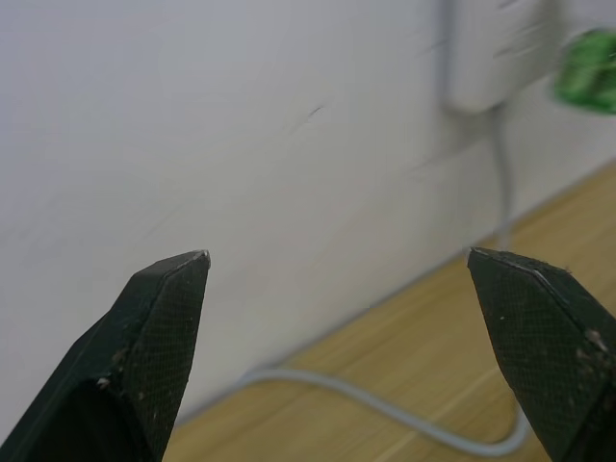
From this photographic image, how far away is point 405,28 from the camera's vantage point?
0.229 metres

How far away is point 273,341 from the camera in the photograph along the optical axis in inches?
13.07

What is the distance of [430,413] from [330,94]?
0.239 m

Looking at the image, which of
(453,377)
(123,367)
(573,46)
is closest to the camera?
(123,367)

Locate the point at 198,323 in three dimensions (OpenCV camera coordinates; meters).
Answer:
(-0.027, 0.024, 0.096)

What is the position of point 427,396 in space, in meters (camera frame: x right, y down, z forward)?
(0.095, 0.129, 0.292)

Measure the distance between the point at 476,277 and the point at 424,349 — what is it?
9.81 inches

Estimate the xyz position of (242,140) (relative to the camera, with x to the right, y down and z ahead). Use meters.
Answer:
(-0.037, -0.051, 0.217)

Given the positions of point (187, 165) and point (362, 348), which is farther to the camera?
point (362, 348)

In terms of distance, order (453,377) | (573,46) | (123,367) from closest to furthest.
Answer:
(123,367) → (573,46) → (453,377)

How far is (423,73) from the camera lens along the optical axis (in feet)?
0.829

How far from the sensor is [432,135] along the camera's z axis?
0.287m

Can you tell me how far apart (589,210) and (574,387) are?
453mm

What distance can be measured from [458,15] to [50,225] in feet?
0.808

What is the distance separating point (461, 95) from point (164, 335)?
9.49 inches

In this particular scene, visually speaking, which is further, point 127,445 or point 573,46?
point 573,46

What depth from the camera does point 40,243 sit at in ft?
0.627

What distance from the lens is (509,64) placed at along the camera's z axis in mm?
252

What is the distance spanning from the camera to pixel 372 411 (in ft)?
0.951

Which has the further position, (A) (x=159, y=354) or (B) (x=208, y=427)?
(B) (x=208, y=427)

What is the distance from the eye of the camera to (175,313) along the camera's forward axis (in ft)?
0.254

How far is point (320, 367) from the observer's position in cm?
32.7

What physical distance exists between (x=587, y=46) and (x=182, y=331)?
0.241m
